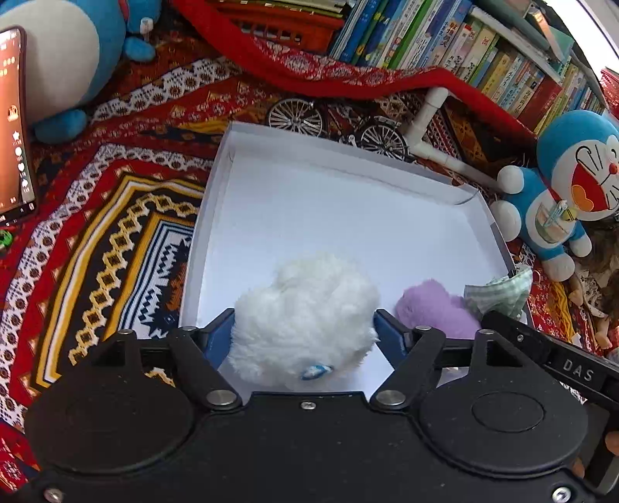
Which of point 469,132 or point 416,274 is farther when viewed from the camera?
point 469,132

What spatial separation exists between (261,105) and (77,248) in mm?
249

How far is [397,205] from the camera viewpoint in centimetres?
28.6

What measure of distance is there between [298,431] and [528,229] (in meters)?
0.413

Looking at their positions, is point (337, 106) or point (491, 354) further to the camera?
point (337, 106)

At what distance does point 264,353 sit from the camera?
0.396 ft

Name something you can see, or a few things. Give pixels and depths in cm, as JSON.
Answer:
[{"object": "model bicycle", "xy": [336, 124], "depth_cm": 31.5}, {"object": "purple fluffy plush", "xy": [433, 306], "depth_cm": 18.8}, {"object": "shallow white box", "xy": [328, 154], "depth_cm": 26.8}, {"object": "white fluffy plush", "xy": [305, 313], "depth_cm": 12.4}]

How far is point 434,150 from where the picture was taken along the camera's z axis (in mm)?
373

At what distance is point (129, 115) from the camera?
253mm

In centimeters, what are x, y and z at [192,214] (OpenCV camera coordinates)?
(-8.7, -2.2, 20.6)

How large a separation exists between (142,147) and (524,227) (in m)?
0.475

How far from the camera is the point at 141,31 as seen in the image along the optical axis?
0.661ft

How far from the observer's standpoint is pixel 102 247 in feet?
0.544

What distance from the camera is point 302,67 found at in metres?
0.277

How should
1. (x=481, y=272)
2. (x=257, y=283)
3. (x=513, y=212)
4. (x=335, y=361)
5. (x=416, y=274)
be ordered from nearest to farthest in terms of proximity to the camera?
(x=335, y=361) → (x=257, y=283) → (x=416, y=274) → (x=481, y=272) → (x=513, y=212)

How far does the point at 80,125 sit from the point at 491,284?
0.404 meters

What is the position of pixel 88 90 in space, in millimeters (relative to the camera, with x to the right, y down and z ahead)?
(-216, -152, 192)

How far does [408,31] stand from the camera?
0.273 m
